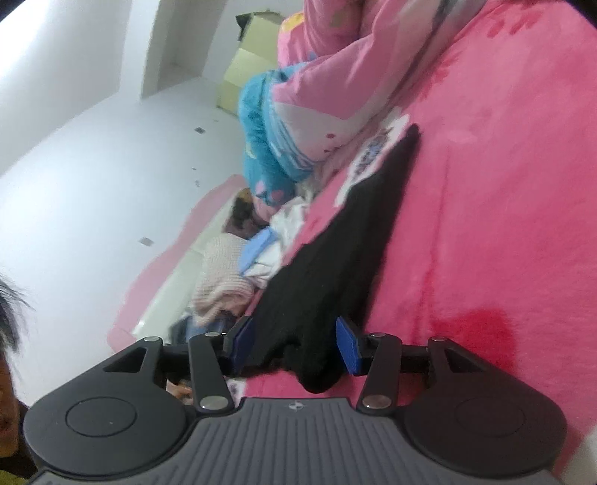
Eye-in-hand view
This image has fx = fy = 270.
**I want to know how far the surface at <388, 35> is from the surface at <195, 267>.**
146.8 cm.

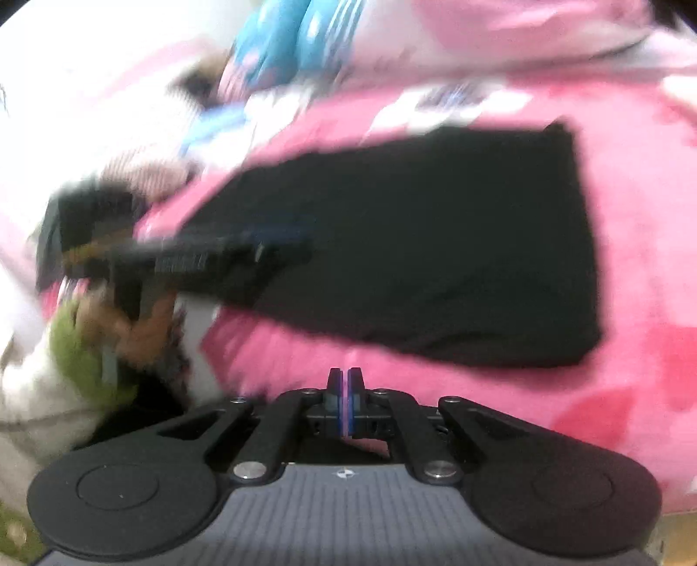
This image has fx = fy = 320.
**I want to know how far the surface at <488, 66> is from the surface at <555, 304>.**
48.6 cm.

